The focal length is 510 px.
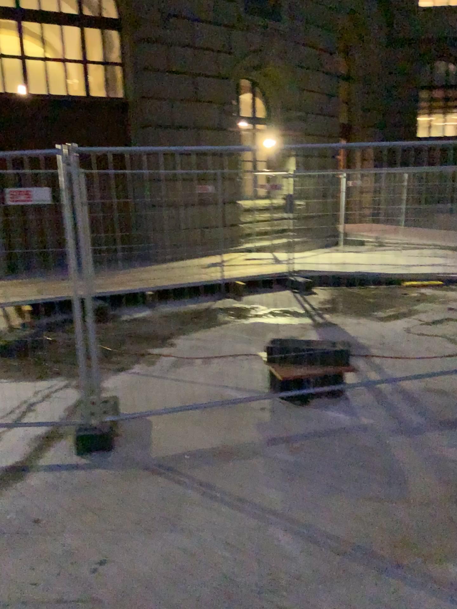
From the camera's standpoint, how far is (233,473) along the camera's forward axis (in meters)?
2.99

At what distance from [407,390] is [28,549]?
3.04 metres

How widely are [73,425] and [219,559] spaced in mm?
1776

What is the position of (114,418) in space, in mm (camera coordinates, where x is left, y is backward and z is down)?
(850, -3797, 909)

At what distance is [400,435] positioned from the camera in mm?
3422

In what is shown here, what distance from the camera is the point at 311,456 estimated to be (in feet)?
10.4

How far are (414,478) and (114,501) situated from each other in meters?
1.71

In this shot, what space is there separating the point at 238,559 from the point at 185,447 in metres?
1.13

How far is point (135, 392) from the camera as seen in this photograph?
166 inches

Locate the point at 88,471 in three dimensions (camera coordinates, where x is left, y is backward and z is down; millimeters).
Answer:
(856, -3104, 1064)

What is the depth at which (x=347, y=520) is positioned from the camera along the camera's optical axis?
2525 millimetres

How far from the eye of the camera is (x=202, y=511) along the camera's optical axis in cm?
264

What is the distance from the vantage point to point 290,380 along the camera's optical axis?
3.98 meters

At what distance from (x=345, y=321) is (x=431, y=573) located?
190 cm

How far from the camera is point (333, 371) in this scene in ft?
13.0

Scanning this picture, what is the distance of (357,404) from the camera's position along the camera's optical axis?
3893mm

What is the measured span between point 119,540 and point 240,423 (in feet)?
4.52

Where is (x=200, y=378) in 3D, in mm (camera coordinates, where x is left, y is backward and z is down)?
(242, -4445, 708)
